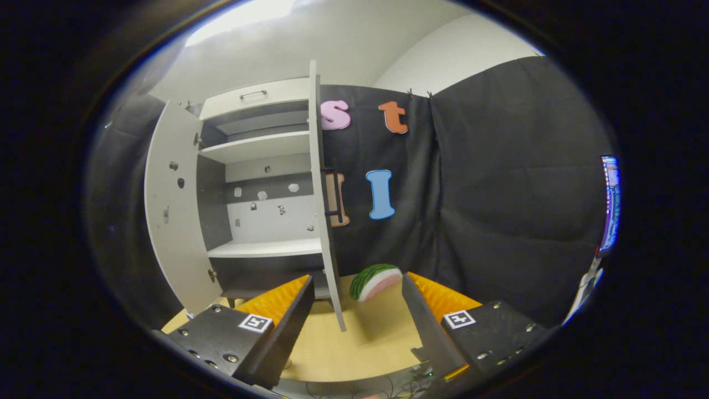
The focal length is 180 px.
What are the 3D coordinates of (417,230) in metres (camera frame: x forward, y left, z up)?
(1.045, -0.387, -0.191)

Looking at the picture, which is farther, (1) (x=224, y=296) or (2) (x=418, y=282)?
(1) (x=224, y=296)

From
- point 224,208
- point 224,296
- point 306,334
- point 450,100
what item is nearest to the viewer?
point 224,296

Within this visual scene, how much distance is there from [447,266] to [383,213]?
2.050ft

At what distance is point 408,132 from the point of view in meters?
1.02

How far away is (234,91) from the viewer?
1.520 ft

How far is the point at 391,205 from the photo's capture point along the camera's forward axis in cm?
100.3

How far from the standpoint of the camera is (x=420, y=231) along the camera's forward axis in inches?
41.60

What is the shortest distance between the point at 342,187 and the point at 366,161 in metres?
0.21

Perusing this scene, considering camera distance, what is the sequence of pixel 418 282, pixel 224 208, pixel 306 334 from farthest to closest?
pixel 224 208, pixel 306 334, pixel 418 282

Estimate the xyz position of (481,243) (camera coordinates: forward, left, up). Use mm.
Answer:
(800, -713, -255)

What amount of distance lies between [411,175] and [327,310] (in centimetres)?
95.3

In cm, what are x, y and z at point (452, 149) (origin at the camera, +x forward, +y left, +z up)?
(96.8, -62.2, 39.2)

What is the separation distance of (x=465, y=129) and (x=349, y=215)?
3.026 feet

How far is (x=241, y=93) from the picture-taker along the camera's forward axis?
18.63 inches

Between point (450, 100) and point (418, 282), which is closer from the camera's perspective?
point (418, 282)

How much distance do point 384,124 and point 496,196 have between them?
31.34 inches

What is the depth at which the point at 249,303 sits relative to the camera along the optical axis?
88mm

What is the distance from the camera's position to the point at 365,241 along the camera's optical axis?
3.203ft

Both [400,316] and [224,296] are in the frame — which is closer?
[224,296]

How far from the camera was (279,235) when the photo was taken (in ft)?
2.61

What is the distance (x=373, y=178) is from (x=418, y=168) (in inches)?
12.07

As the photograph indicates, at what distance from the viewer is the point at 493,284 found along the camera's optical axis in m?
0.67
